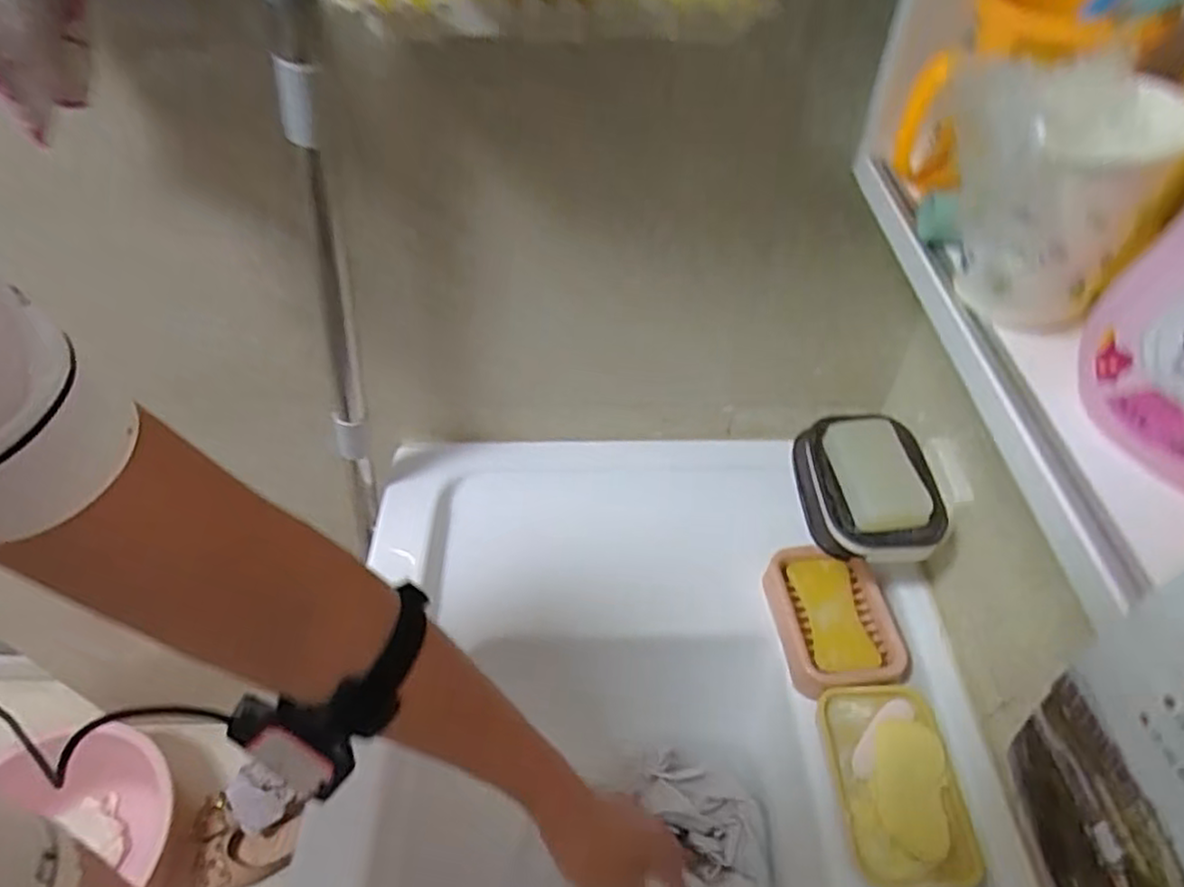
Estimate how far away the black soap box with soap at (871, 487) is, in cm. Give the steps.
Edges: (798, 493), (943, 493)
Real span ≈ 11.4 cm
Span in the image = 943 - 798 = 145 px
Focal length ≈ 680 px
Depth = focal length * real span / span in the image = 680 * 11.4 / 145 = 53.5 cm
